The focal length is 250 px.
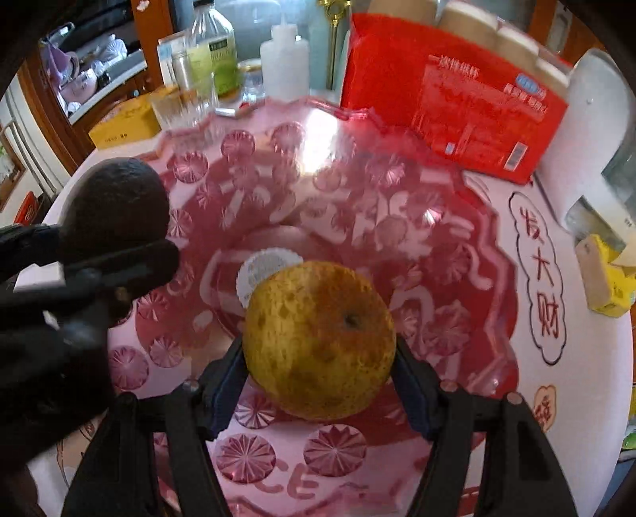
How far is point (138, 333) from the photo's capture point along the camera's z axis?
5.91 inches

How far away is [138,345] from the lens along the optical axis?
0.479 ft

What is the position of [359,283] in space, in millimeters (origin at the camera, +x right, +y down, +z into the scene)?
(17, 4, 102)

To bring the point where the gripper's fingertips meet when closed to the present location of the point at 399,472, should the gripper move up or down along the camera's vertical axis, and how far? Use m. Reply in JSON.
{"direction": "down", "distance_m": 0.097}

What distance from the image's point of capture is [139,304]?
160 millimetres

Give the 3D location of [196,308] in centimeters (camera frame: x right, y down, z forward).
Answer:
(-9.0, 2.6, 16.1)

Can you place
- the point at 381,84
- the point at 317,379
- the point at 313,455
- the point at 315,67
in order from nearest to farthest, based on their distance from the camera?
the point at 317,379 < the point at 313,455 < the point at 381,84 < the point at 315,67

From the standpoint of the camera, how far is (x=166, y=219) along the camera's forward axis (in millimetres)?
84

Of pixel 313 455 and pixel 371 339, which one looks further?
pixel 313 455

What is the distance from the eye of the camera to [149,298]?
0.534ft

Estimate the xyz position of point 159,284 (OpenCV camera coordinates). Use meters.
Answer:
(-0.063, 0.004, 0.081)

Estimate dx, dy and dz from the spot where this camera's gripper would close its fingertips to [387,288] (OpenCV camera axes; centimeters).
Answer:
(4.9, -2.5, 4.2)

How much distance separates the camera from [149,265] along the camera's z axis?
74 mm

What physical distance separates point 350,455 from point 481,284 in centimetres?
17.0

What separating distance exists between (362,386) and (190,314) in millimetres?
137

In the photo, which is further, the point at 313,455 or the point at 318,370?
the point at 313,455

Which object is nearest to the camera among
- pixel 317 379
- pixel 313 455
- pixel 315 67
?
pixel 317 379

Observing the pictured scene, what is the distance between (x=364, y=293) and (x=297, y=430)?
0.333 ft

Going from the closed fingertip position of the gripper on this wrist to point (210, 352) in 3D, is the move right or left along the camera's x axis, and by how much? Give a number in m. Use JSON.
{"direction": "left", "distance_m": 0.076}

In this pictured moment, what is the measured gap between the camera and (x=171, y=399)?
0.203ft

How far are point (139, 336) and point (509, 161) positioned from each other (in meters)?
0.427

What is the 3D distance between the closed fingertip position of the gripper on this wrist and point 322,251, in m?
0.074

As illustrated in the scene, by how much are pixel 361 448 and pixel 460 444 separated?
0.105m

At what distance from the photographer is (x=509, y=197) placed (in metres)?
0.228

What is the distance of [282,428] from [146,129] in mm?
411

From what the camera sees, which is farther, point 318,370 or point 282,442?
point 282,442

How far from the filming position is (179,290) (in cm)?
16.6
